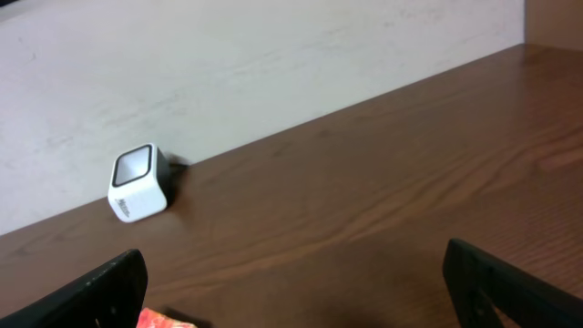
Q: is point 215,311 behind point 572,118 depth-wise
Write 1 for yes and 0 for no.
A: 0
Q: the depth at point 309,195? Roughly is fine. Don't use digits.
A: Forty centimetres.
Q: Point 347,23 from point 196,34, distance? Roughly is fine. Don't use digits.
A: Twenty-seven centimetres.
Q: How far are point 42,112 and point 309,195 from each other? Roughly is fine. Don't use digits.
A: Fifty-three centimetres.
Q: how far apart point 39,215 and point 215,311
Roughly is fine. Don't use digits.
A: Sixty centimetres.
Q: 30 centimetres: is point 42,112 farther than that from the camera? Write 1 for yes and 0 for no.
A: 1
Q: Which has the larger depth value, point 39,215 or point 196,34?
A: Point 39,215.
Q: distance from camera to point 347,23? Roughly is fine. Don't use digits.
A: Fifty-three centimetres.
